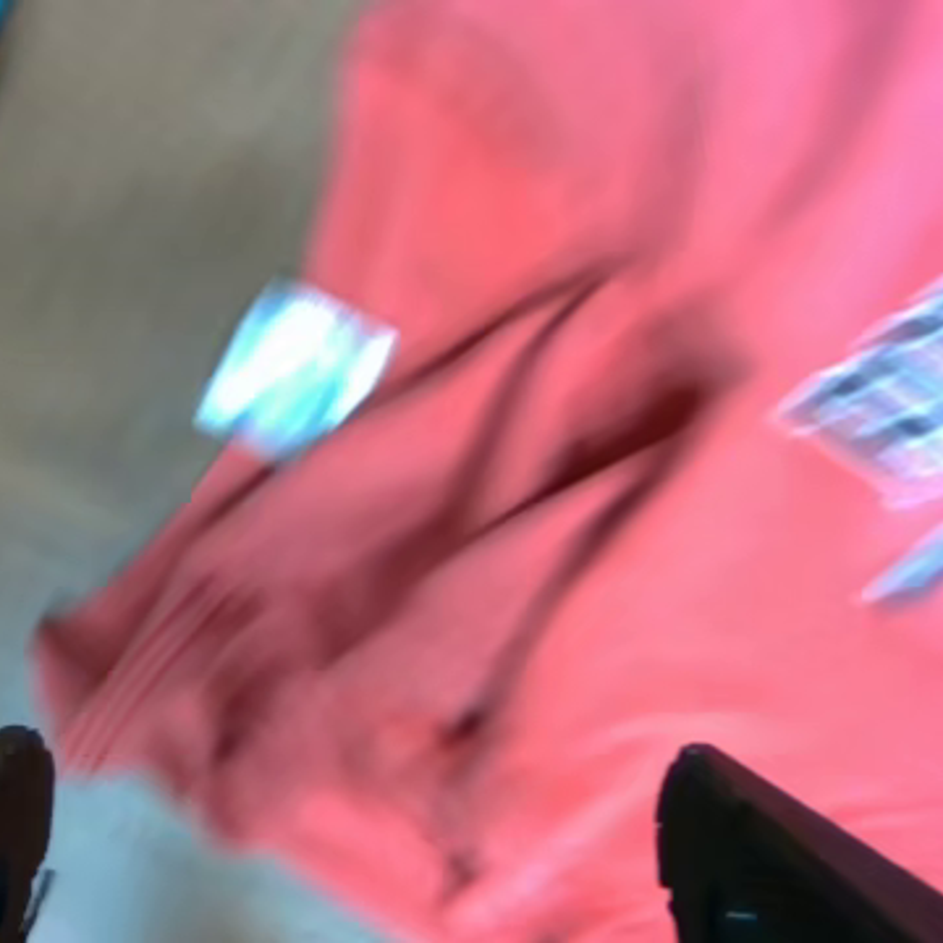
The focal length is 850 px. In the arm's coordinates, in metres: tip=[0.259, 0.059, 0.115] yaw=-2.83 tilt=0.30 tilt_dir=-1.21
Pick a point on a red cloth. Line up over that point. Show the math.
Red cloth: at (407, 656)
Where the gripper would land: (365, 528)
Offset right in the image ~ 0.012 m
Offset up in the image ~ -0.034 m
Image right, in the arm's axes = (cos(yaw), sin(yaw)) = (cos(-2.83), sin(-2.83)) = (-0.952, -0.307)
Image up, in the arm's axes = (-sin(yaw), cos(yaw)) = (0.307, -0.952)
Move = offset right * image right + offset up * image up = 0.012 * (-0.952, -0.307) + (-0.034) * (0.307, -0.952) = (-0.022, 0.029) m
New position = tip + move = (0.259, 0.059) + (-0.022, 0.029) = (0.237, 0.088) m
Length of the move = sqrt((-0.022)**2 + 0.029**2) = 0.036 m
Lined up already (within 0.02 m)? 0.036 >= 0.02, so no
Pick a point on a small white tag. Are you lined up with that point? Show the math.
Small white tag: at (302, 365)
Where the gripper would land: (365, 528)
Offset right in the image ~ -0.016 m
Offset up in the image ~ 0.042 m
Image right, in the arm's axes = (cos(yaw), sin(yaw)) = (cos(-2.83), sin(-2.83)) = (-0.952, -0.307)
Image up, in the arm's axes = (-sin(yaw), cos(yaw)) = (0.307, -0.952)
Move = offset right * image right + offset up * image up = -0.016 * (-0.952, -0.307) + 0.042 * (0.307, -0.952) = (0.028, -0.035) m
New position = tip + move = (0.259, 0.059) + (0.028, -0.035) = (0.287, 0.024) m
Length of the move = sqrt(0.028**2 + (-0.035)**2) = 0.045 m
Lined up (within 0.02 m)? 0.045 >= 0.02, so no
